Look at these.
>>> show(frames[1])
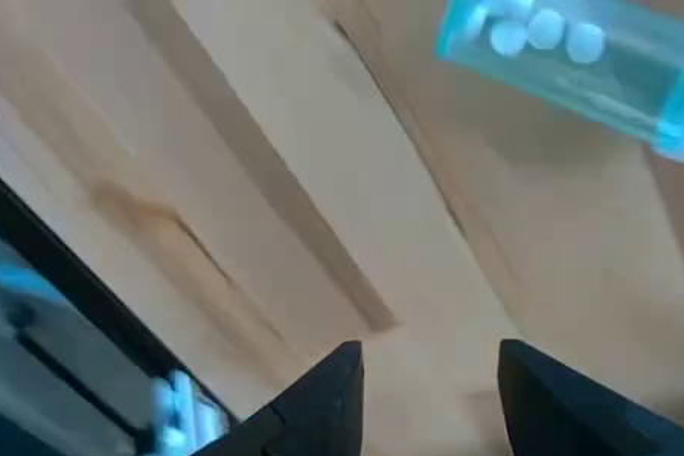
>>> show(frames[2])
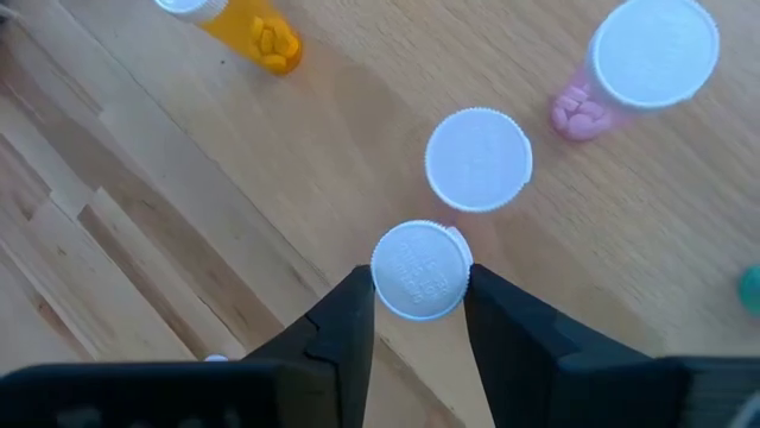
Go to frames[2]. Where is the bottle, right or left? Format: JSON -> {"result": "left"}
